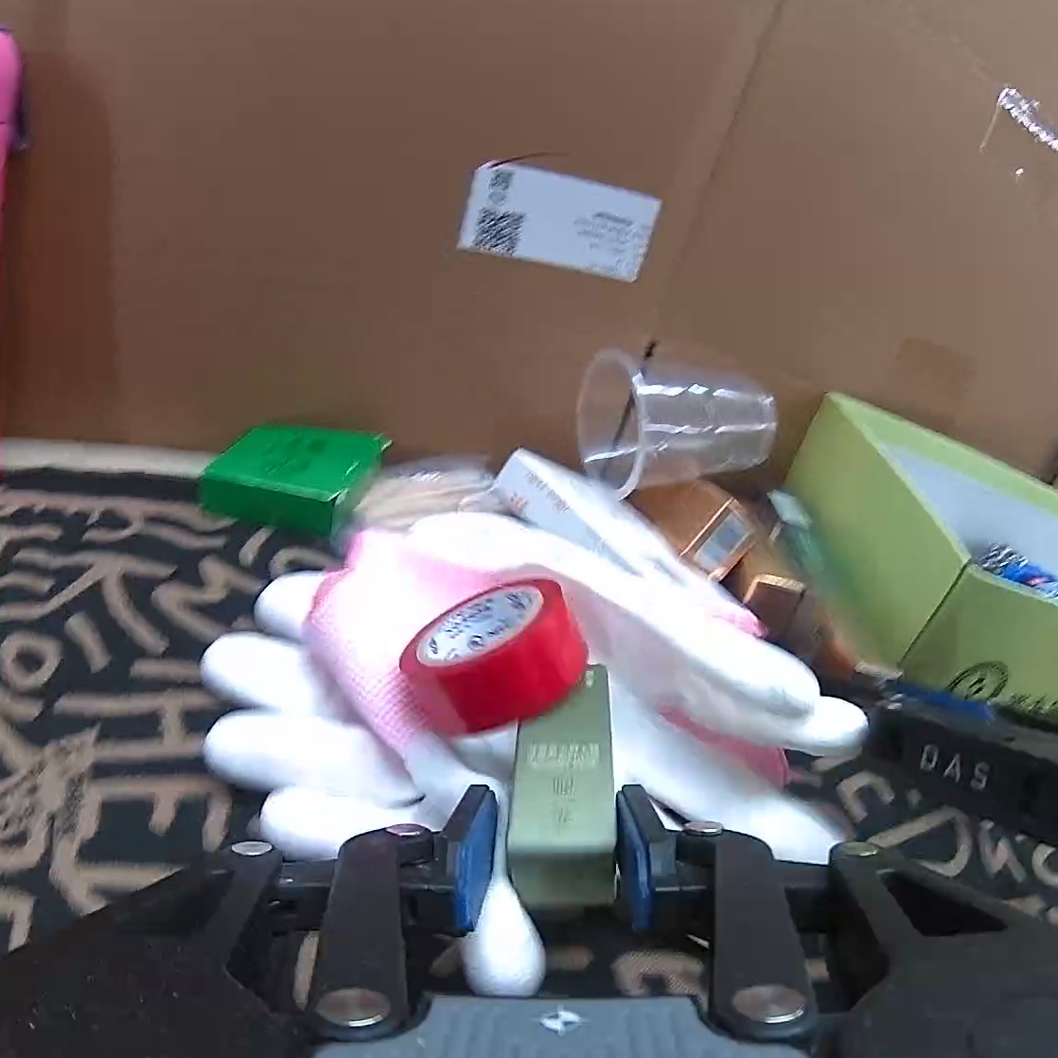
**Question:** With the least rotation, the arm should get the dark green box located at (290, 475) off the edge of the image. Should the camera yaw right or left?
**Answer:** right

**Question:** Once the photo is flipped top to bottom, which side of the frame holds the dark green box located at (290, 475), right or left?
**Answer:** left

